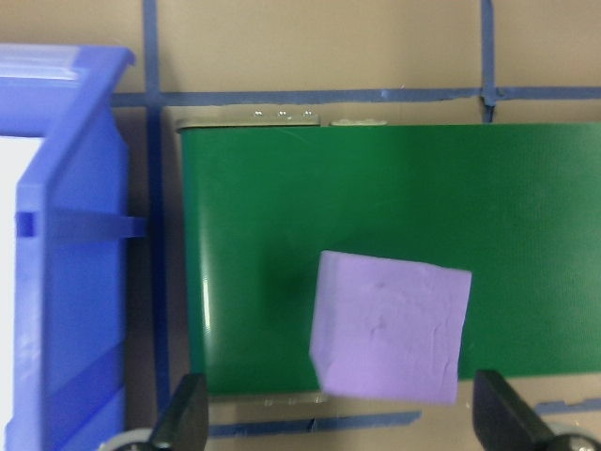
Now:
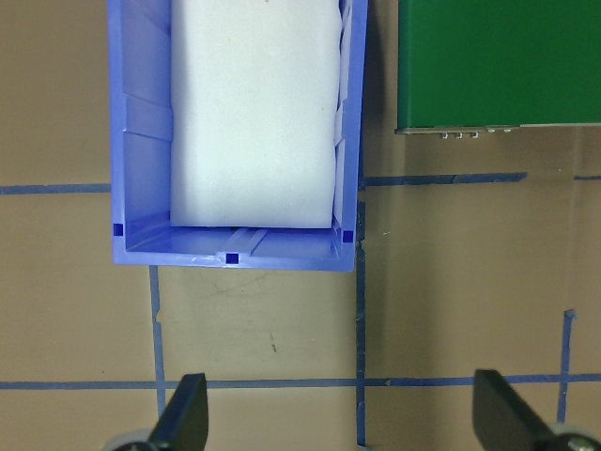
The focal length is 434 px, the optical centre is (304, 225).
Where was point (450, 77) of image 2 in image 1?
[265, 316]
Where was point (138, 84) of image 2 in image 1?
out of view
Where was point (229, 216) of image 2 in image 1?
out of view
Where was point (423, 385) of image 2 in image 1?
out of view
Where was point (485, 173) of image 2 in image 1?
[359, 415]
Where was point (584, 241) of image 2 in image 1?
out of view
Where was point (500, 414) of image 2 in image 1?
on the gripper
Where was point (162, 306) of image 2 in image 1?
out of view
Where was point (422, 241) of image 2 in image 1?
out of view
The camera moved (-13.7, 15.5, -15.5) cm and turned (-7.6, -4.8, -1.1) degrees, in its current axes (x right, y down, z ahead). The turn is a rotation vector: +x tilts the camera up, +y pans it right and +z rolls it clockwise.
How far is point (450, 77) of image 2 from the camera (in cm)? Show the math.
In image 1: (265, 316)
Lens distortion: small
Corrected for the turn = (265, 316) rotated by (7.6, 4.8, 1.1) degrees = (301, 257)
Parallax in y = 257 - 77 = 180 px
Pixels from centre = 257 - 225 = 32 px
Depth = (focal length × move down - pixels from centre × move ahead) / parallax = (434 × 15.5 - 32 × (-15.5)) / 180 = (6727 - (-496)) / 180 = 7223 / 180 = 40.1 cm
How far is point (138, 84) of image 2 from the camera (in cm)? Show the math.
In image 1: out of view, so can't triangulate
Depth ≈ 38.6 cm
